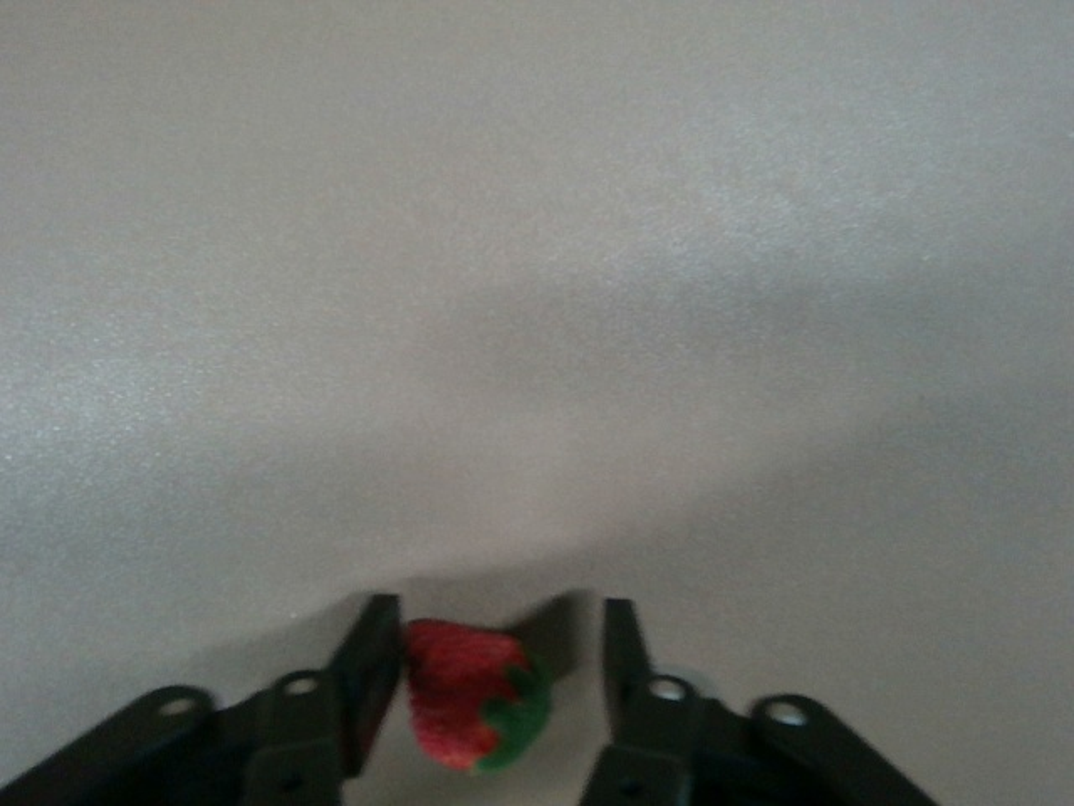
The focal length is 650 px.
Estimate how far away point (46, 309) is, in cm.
14.7
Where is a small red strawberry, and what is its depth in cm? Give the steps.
Pixel: (479, 692)
Edges: (411, 698), (550, 688)
Span in the image = sqrt((550 - 411)^2 + (698 - 688)^2) = 139 px
True span ≈ 3.2 cm
Distance from the camera = focal length * true span / span in the image = 650 * 3.2 / 139 = 15.0 cm
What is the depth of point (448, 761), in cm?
14.3
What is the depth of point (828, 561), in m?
0.173
